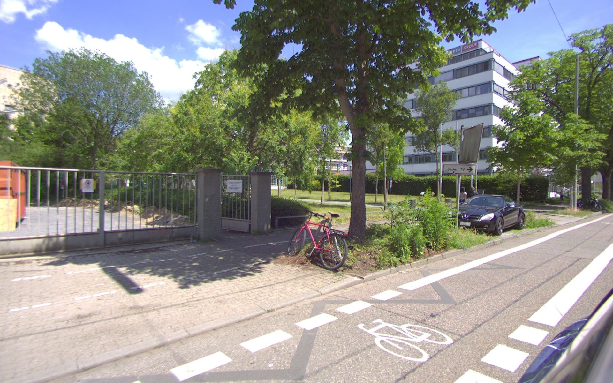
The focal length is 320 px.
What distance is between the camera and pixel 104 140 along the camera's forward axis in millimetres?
30221

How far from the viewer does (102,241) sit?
7.47 m

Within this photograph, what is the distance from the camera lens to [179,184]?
28.2 feet

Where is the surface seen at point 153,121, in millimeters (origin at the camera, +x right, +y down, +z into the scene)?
(-10089, -4302, 21470)

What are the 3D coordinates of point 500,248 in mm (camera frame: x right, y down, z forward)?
(5264, 1547, 8418)

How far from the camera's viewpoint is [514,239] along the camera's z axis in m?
10.1

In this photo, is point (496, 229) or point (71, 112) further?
point (71, 112)

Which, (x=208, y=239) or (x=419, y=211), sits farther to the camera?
(x=208, y=239)

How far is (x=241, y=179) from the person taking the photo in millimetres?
10297

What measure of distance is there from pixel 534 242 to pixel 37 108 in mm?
37987

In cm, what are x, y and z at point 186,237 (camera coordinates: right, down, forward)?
(-319, 133, 878)

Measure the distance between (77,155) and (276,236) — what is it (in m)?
38.5

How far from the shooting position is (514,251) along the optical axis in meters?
7.95

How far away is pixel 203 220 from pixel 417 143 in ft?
63.5

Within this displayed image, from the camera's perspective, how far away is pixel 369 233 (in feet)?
24.4

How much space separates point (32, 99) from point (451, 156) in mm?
55424

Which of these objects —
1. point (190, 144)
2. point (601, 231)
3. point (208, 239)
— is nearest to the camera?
point (208, 239)

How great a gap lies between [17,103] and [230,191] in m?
29.5

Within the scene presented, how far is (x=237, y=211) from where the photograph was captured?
1036cm

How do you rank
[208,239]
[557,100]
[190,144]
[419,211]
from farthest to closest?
1. [557,100]
2. [190,144]
3. [208,239]
4. [419,211]

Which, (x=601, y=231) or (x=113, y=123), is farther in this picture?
(x=113, y=123)

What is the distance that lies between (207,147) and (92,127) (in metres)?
24.9

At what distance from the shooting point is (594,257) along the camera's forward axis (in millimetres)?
7085
